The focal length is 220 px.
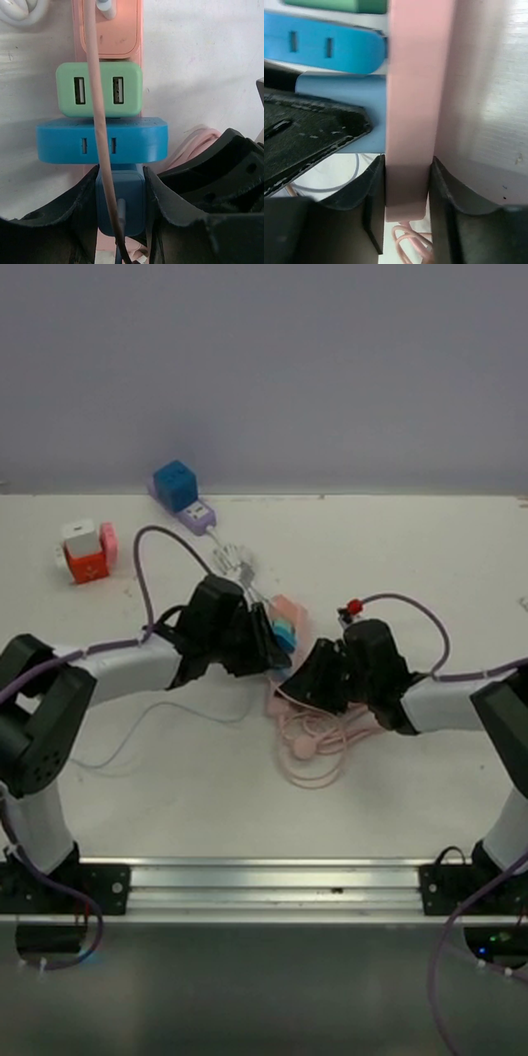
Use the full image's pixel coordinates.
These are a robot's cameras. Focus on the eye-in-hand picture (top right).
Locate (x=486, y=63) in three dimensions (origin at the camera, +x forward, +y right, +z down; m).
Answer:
(0.111, 0.048, -0.036)

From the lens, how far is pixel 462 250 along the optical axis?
6.0 cm

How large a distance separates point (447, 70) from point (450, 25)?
0.138 ft

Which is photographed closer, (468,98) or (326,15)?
(468,98)

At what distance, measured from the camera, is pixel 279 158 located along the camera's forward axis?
10.5 centimetres

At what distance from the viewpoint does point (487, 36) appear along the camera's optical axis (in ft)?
0.353

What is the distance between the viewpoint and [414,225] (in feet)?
0.642

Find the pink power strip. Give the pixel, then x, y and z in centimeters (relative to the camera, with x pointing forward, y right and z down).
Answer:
(415,82), at (10.1, 0.9, -2.3)

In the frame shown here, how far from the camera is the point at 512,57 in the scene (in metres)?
0.100

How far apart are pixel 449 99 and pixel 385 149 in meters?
0.052

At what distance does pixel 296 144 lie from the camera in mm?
103

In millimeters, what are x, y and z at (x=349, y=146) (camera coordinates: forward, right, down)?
(113, -24, 7)

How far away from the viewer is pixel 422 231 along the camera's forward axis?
0.619 feet

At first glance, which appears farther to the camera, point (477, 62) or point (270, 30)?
point (477, 62)

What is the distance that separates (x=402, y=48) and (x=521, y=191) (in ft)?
0.316

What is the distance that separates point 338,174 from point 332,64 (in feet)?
0.831

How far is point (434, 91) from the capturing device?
4.05 inches

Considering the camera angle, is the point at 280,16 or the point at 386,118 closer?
the point at 280,16
